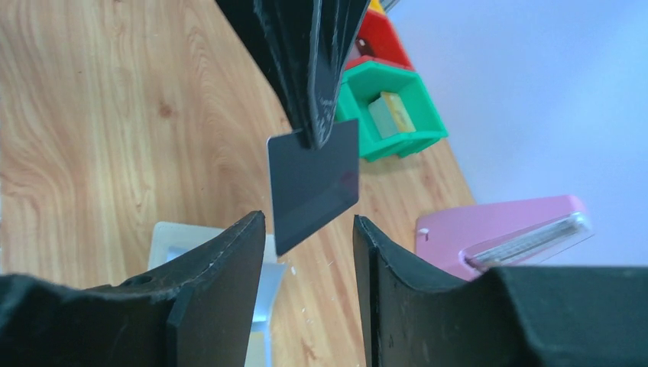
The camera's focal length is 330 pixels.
The separation between the fingertips and the dark card seen at (313,183) measures 2.2cm.
